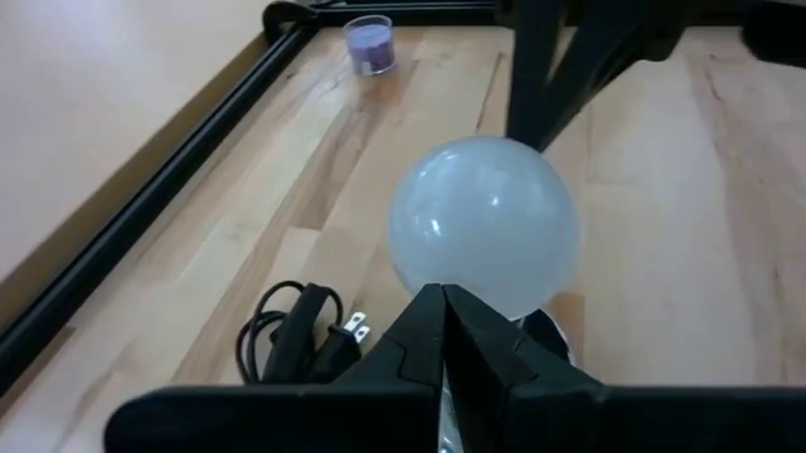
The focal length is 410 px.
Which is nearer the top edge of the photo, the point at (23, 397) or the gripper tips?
The gripper tips.
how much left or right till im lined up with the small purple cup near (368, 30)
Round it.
Left by 0.05 meters.
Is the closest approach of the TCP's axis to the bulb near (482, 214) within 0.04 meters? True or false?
True.
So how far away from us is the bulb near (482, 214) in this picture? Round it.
About 0.12 meters.
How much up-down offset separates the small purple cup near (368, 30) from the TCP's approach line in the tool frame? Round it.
Up by 0.11 meters.
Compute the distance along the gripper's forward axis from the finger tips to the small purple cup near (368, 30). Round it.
About 0.38 meters.
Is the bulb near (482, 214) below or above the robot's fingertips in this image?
Above.
